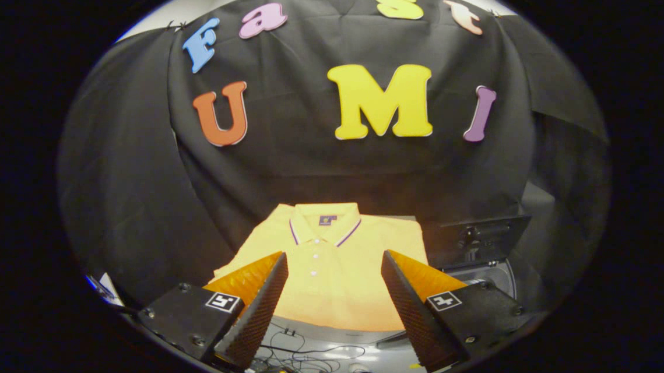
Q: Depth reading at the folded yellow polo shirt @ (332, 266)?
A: Maybe 290 millimeters.
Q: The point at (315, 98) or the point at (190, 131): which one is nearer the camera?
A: Looks like the point at (315, 98).
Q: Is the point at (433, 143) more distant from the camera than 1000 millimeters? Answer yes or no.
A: no
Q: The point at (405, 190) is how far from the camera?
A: About 720 millimeters from the camera.
